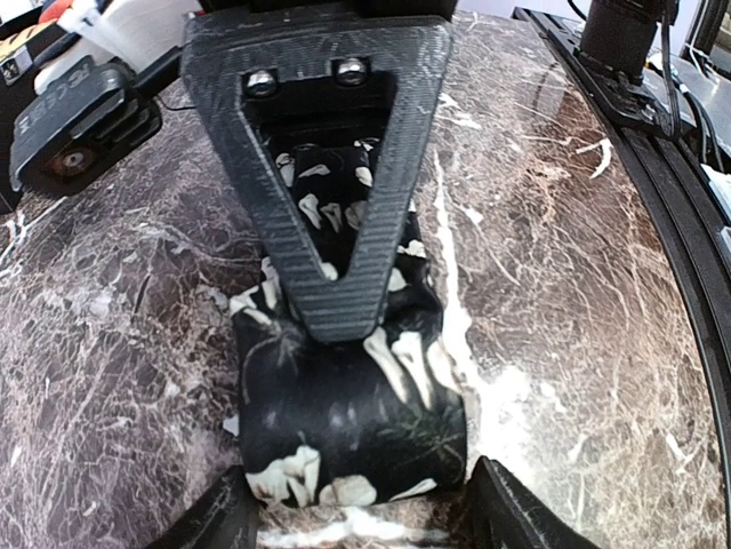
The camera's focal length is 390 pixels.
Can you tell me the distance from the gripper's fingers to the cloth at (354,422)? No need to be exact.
3cm
